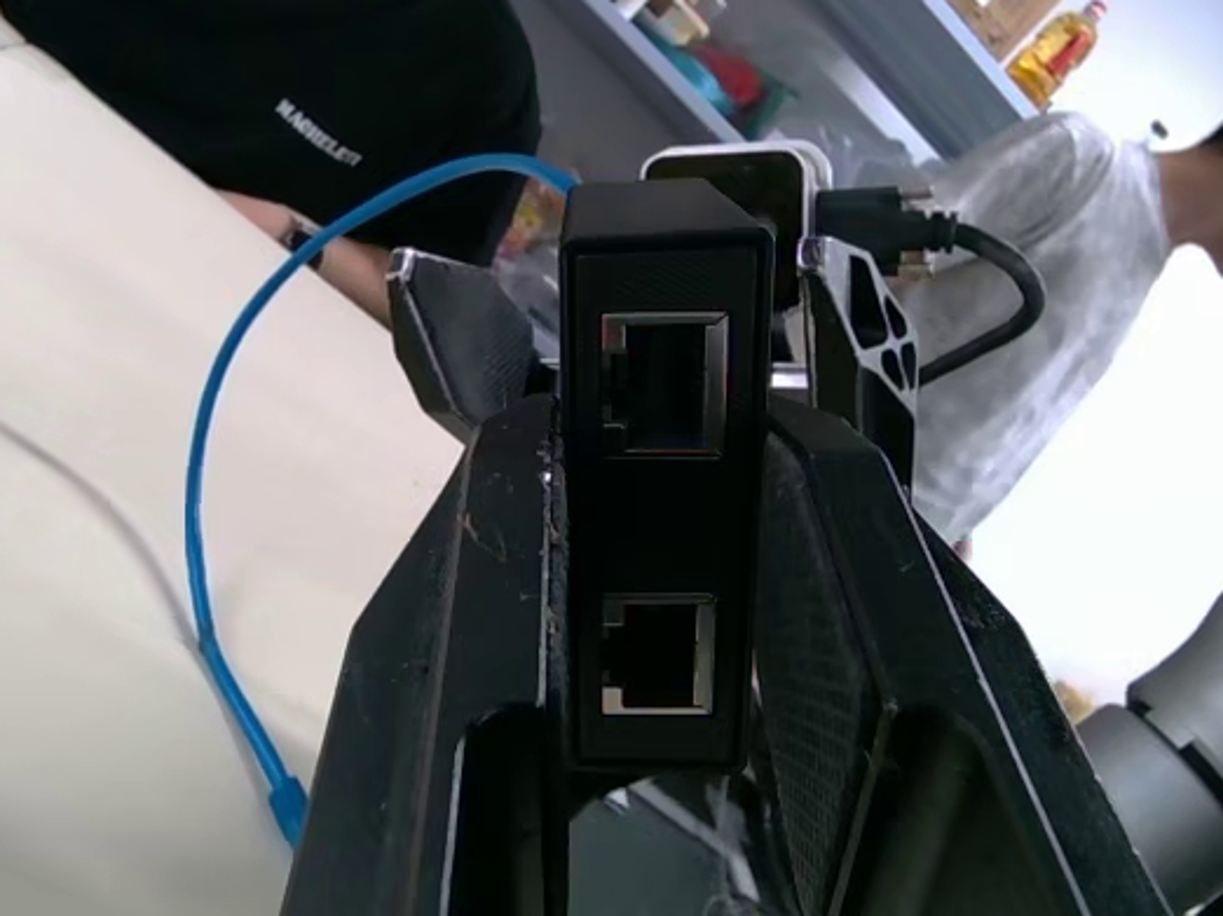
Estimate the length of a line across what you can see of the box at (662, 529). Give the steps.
Actual size ~ 6.5 cm
Endpoints: (658, 770), (668, 182)
Size in the image = sqrt((668 - 658)**2 + (770 - 182)**2) = 588 px
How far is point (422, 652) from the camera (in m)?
0.064
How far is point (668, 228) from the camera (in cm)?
9.0
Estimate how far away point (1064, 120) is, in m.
1.045
